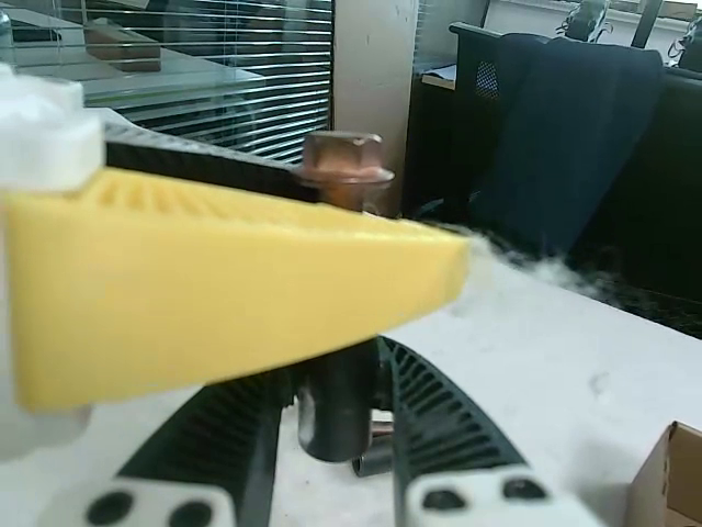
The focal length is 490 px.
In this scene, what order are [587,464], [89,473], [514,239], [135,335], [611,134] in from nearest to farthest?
[135,335] → [89,473] → [587,464] → [611,134] → [514,239]

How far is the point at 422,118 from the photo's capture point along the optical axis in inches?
43.97

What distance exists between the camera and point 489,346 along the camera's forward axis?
35.3cm

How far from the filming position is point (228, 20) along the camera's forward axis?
0.70 meters

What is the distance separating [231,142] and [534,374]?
59.2cm

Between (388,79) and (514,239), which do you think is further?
(388,79)

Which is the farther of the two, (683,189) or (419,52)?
(419,52)

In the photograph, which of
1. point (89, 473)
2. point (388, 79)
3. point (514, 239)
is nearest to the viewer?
point (89, 473)

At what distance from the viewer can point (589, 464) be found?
27.6cm

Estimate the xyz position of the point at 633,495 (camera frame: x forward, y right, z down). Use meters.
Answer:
(0.247, 0.135, 0.115)

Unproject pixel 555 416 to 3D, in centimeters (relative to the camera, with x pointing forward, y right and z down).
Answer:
(30.3, 11.8, 9.3)

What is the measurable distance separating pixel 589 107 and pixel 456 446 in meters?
0.41

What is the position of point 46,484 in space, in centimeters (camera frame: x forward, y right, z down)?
(21.7, -13.9, 9.7)

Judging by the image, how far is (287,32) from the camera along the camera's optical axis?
769 mm

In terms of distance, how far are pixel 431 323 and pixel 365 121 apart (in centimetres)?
70.3

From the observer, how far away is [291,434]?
0.856ft

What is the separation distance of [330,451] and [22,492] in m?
0.18

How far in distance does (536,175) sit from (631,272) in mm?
240

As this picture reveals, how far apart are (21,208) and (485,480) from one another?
74mm

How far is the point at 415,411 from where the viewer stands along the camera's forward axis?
0.331 feet

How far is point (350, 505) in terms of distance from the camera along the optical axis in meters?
0.23

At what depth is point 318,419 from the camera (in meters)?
0.12

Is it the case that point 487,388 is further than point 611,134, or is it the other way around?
point 611,134
